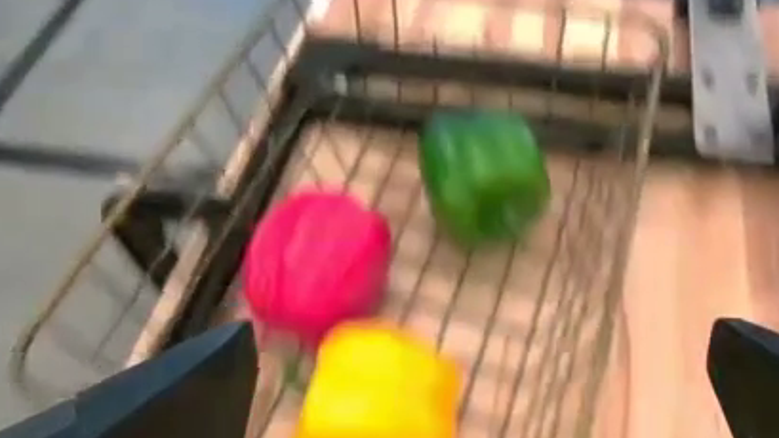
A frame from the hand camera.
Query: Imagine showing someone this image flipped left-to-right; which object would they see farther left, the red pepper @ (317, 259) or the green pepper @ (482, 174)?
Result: The green pepper
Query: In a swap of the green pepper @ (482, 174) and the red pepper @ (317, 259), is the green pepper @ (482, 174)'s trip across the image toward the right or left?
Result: Left
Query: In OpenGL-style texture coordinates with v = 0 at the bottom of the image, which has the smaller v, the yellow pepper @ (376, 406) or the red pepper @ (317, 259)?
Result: The yellow pepper
